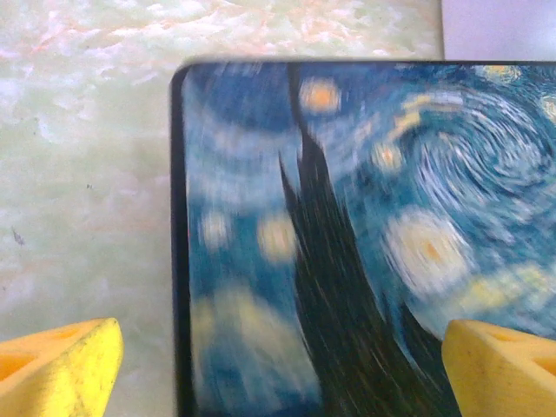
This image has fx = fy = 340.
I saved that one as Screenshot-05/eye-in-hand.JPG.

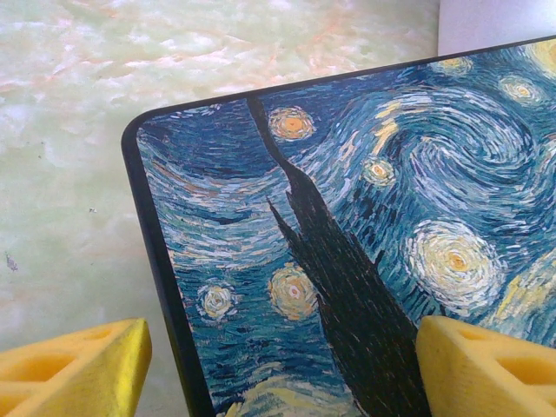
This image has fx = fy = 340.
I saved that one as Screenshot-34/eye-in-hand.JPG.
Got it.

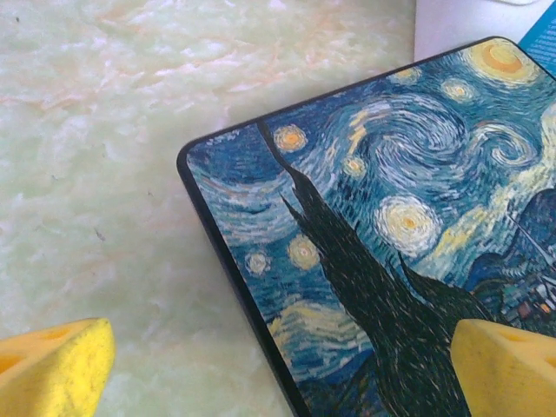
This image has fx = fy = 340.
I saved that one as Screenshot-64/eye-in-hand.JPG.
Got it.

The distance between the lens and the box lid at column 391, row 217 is 7 inches.
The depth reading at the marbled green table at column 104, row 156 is 10 inches.
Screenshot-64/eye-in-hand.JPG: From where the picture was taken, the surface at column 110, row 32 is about 13 inches away.
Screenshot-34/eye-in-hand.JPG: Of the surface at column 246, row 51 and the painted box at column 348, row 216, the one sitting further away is the surface at column 246, row 51.
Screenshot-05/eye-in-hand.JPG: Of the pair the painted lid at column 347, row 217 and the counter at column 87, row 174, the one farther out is the counter.
